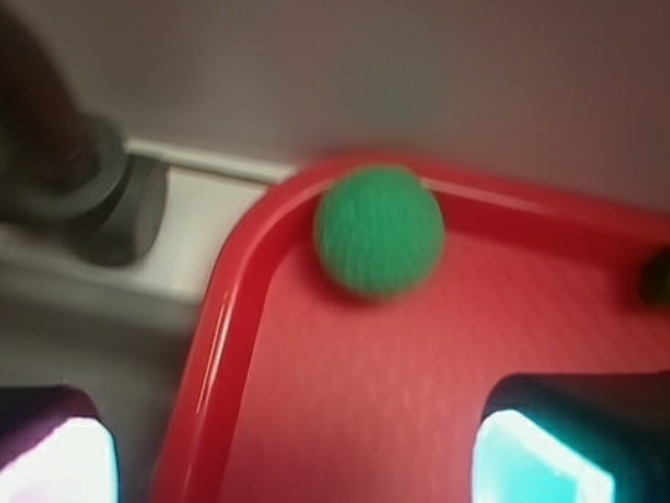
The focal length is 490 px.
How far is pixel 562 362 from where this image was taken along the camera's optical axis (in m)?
0.172

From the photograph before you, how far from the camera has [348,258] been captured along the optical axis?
14.9cm

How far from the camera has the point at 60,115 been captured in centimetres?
10.9

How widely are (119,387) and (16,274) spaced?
0.059 m

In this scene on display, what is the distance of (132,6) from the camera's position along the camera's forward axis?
0.138 metres

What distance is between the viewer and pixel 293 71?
0.504ft

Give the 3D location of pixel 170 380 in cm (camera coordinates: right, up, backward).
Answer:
(-5.5, -4.4, -15.9)

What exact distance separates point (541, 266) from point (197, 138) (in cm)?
13.9

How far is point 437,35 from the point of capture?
13.6 centimetres

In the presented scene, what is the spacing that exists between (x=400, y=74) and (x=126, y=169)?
0.296 feet

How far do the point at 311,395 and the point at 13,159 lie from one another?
0.391 feet

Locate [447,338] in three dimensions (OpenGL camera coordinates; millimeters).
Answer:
(39, -30, -170)

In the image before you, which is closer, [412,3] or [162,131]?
[412,3]

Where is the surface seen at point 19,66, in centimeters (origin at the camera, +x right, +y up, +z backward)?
(-6.3, 3.8, -8.9)

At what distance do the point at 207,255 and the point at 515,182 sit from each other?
0.116m

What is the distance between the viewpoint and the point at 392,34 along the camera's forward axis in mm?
137

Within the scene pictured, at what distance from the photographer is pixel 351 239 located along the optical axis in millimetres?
147

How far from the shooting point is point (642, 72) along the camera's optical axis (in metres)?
0.136
